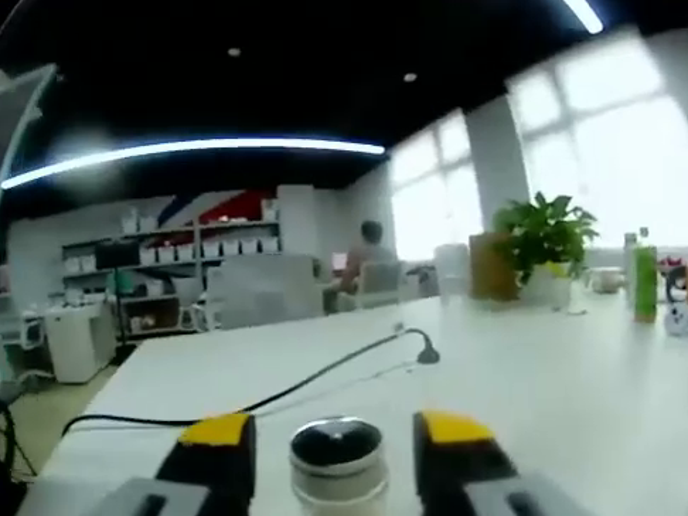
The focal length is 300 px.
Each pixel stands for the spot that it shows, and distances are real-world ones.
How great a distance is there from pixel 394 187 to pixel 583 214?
153.80 inches

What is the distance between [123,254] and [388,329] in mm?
3525

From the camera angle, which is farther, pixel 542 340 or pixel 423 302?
pixel 423 302

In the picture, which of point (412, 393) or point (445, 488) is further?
point (412, 393)

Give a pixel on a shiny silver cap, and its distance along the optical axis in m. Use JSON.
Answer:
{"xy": [337, 444], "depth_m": 0.108}

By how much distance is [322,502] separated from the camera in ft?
0.31

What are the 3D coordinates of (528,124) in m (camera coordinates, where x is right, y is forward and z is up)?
(1.787, 2.249, 1.342)

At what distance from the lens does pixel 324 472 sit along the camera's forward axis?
93 mm

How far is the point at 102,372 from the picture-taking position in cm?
225.8

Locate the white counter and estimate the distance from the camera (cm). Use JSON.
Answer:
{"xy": [555, 389], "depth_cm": 26.3}

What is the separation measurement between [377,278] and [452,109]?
2369 millimetres

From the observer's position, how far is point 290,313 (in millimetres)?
1327

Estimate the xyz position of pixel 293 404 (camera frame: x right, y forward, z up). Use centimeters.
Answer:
(-6.2, 32.8, -18.0)

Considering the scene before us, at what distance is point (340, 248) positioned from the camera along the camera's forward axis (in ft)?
18.40

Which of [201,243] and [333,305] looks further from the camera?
[201,243]

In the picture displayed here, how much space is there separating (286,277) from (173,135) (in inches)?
126.10

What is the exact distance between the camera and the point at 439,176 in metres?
3.58

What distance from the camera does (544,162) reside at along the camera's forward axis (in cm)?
216.9

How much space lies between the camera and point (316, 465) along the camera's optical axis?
0.310 feet
